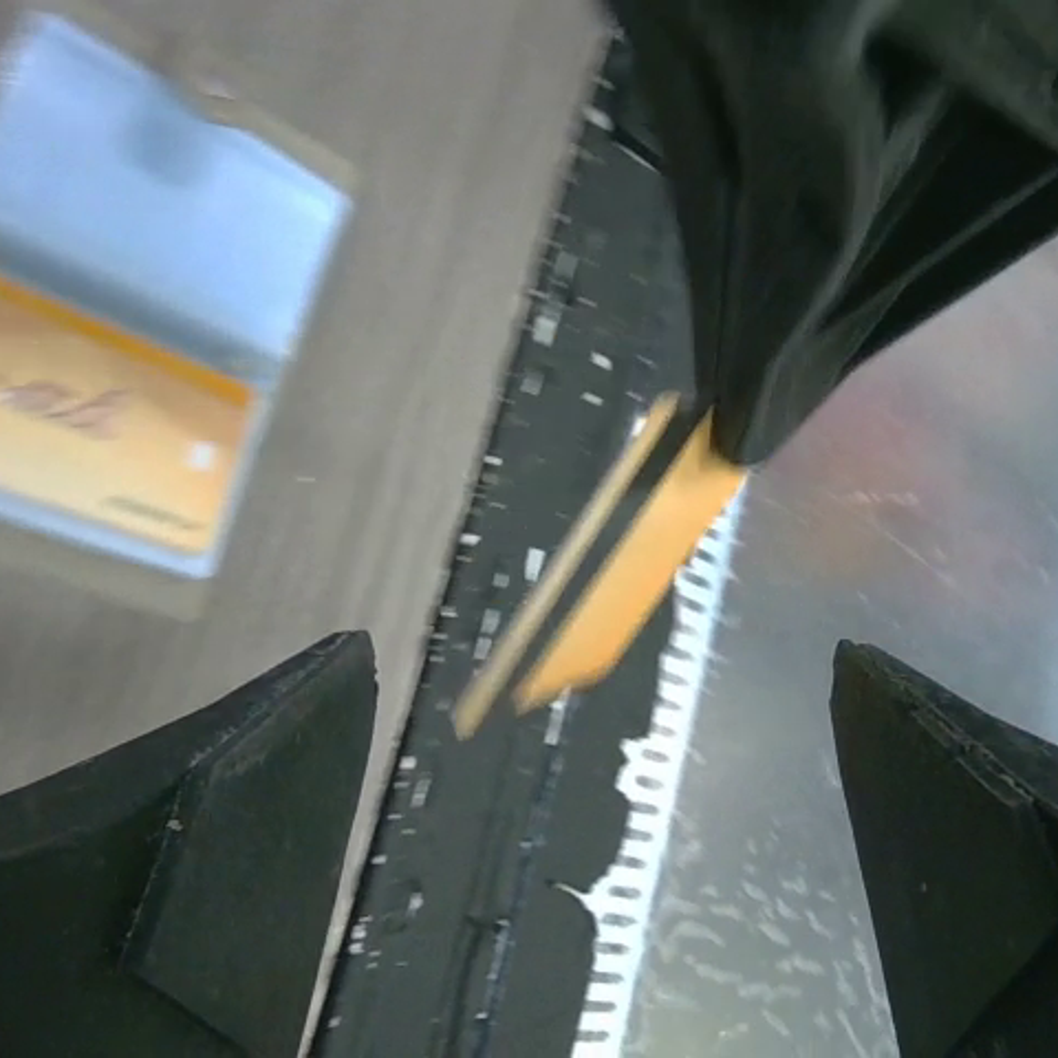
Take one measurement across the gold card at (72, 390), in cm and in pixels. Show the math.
Real size ≈ 5.4 cm
Edge pixels: (34, 501), (97, 320)
Size in pixels = √((97 - 34)² + (501 - 320)²) = 192 px
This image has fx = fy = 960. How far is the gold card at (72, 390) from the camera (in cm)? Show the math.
Depth = focal length × real size / size in pixels = 960 × 5.4 / 192 = 27.0 cm
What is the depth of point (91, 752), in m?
0.27
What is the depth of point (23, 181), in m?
0.26
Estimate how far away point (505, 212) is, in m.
0.36
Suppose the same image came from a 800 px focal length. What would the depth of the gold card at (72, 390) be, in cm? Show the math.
Depth = focal length × real size / size in pixels = 800 × 5.4 / 192 = 22.5 cm
